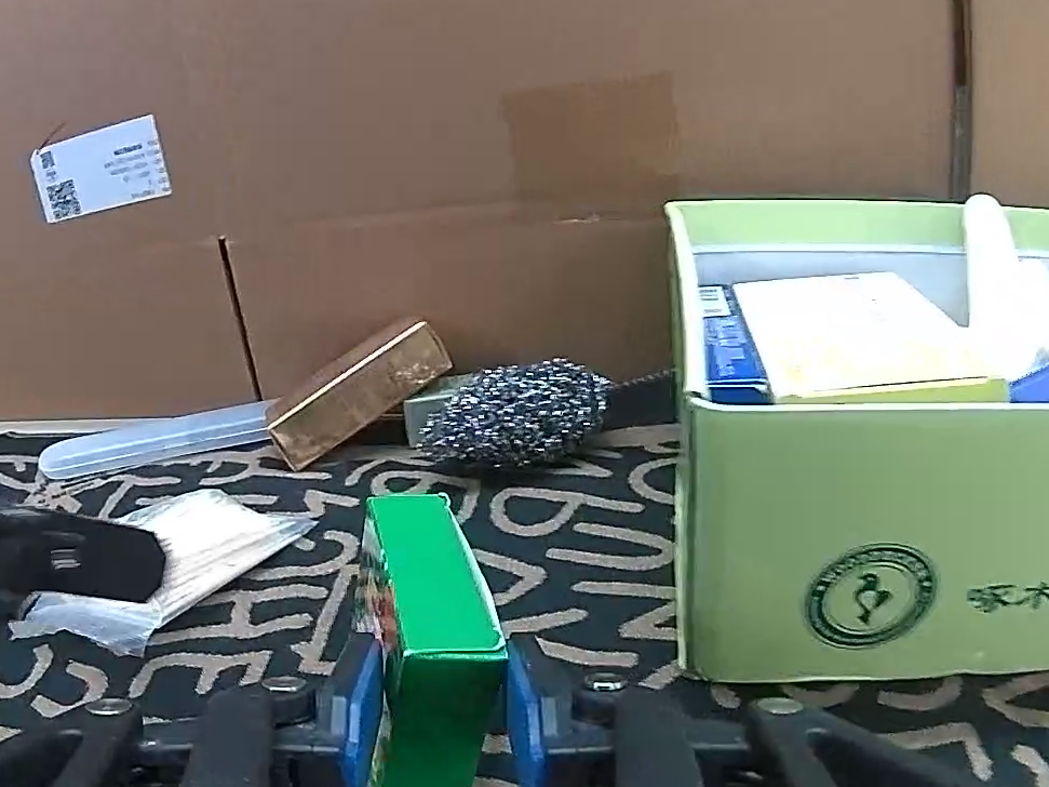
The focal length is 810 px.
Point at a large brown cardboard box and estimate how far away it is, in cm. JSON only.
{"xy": [433, 4], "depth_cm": 28.9}
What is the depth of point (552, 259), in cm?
33.6
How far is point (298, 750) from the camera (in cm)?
9.0
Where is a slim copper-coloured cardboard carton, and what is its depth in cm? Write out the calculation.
Location: (403, 356)
Edge pixels: (275, 444), (436, 336)
Size in the image = √((436 - 275)² + (444 - 336)²) = 194 px
Physical size ≈ 8.1 cm
Distance = focal length × physical size / size in the image = 810 × 8.1 / 194 = 33.8 cm
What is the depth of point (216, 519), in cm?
29.6
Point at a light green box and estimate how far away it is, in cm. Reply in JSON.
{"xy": [854, 542], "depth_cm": 17.0}
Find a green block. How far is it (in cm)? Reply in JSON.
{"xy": [433, 668], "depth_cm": 11.4}
